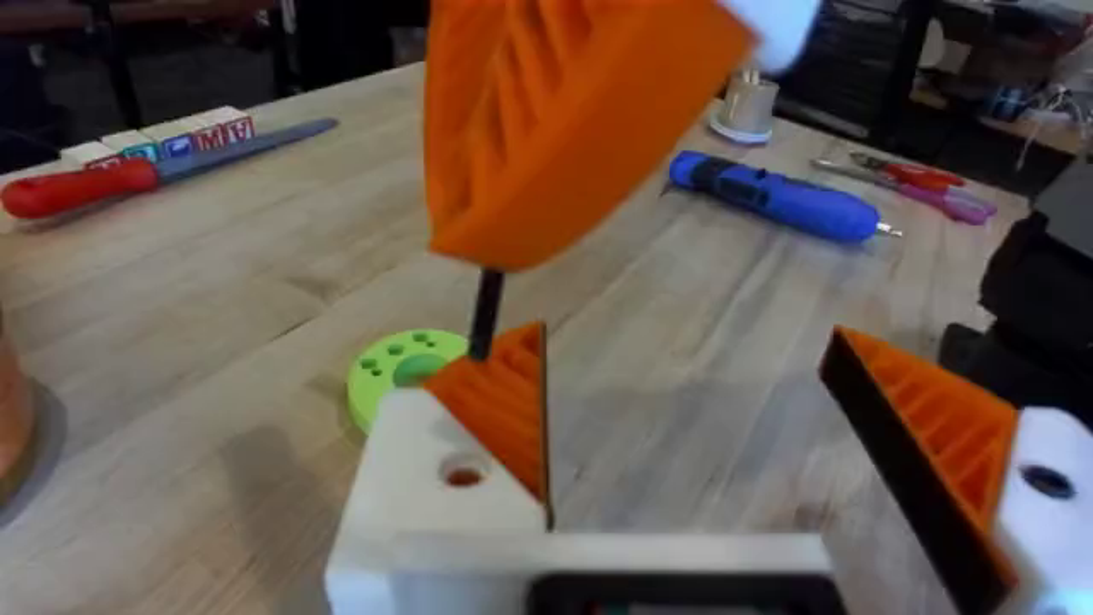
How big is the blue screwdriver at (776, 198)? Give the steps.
Physical size ≈ 24.3 cm
Edge pixels: (671, 168), (900, 234)
Apparent size = √((900 - 671)² + (234 - 168)²) = 238 px
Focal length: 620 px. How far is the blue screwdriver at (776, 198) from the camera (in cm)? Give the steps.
Distance = focal length · physical size / apparent size = 620 · 24.3 / 238 = 63.3 cm
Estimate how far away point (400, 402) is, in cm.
17.1
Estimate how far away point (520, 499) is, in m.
0.144
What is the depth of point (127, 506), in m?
0.300
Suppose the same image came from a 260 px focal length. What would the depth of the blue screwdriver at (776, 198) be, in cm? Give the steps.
Distance = focal length · physical size / apparent size = 260 · 24.3 / 238 = 26.5 cm
